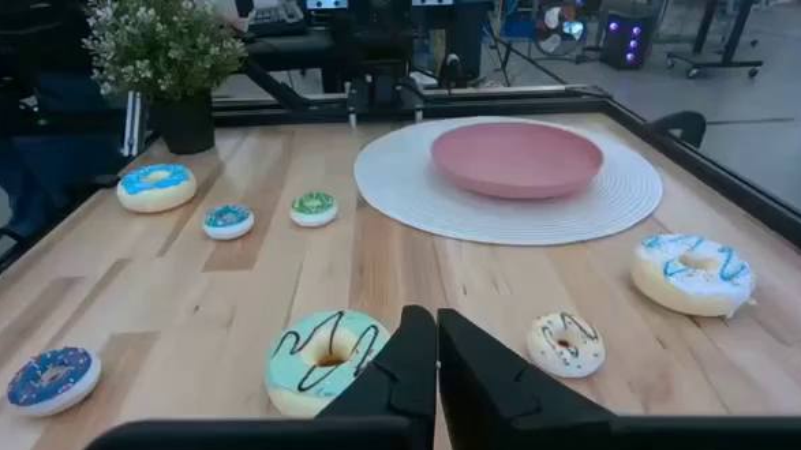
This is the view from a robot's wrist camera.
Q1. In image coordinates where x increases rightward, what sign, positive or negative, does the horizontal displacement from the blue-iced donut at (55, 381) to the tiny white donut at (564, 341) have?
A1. positive

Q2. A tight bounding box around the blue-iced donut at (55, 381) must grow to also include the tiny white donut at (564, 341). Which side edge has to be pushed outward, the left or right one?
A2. right

